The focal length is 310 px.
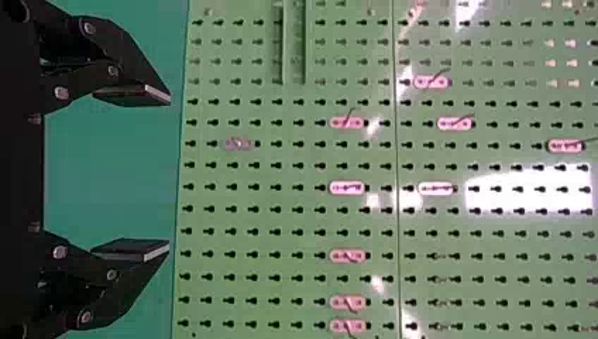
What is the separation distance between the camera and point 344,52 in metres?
0.793

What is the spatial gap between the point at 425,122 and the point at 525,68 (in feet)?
0.990

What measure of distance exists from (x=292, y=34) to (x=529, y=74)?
2.049 feet

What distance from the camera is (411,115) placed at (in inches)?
30.52

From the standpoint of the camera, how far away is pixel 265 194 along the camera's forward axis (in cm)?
76.0

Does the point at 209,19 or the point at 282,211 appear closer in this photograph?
the point at 282,211

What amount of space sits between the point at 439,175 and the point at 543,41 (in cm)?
45.6

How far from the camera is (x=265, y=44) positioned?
2.619 ft

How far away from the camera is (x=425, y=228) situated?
2.450 ft

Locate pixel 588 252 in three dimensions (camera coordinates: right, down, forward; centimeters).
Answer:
(70.7, 19.6, 73.6)

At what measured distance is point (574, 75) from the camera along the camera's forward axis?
0.780 metres

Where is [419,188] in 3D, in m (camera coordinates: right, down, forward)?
(0.302, 0.042, 0.756)

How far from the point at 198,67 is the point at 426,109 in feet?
1.975

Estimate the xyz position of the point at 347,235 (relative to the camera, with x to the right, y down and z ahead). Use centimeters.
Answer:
(12.2, 15.6, 75.0)

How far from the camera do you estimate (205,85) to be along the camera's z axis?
2.593 ft

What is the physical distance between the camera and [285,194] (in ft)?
2.491

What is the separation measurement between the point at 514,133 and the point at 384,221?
0.402 metres

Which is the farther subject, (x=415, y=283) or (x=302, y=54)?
(x=302, y=54)

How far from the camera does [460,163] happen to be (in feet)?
2.499

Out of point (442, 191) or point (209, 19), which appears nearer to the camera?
point (442, 191)

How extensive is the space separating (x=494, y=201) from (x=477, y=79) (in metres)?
0.313
